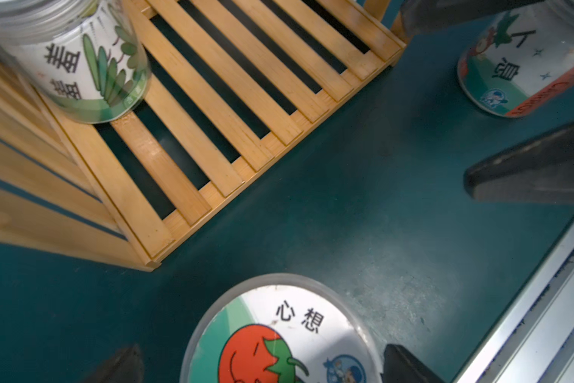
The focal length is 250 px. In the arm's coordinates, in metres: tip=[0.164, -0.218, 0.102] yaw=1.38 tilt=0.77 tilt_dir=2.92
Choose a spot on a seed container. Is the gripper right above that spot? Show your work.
Seed container: pixel (279, 352)
Spot straight below the gripper: (261, 351)
Error right in the image ≈ 0.006 m
Error up in the image ≈ 0.000 m
Image right, in the arm's axes = (cos(yaw), sin(yaw)) = (cos(1.38), sin(1.38)) = (0.190, 0.982)
Image up, in the arm's axes = (-sin(yaw), cos(yaw)) = (-0.982, 0.190)
Move = error right × image right + error up × image up = 0.006 × (0.190, 0.982) + 0.000 × (-0.982, 0.190) = (0.001, 0.006) m
Target = tip + move = (0.164, -0.218) + (0.001, 0.006) = (0.165, -0.212) m
Distance to move = √(0.001² + 0.006²) = 0.006 m
Lined up (within 0.02 m)? 0.006 < 0.02, so yes
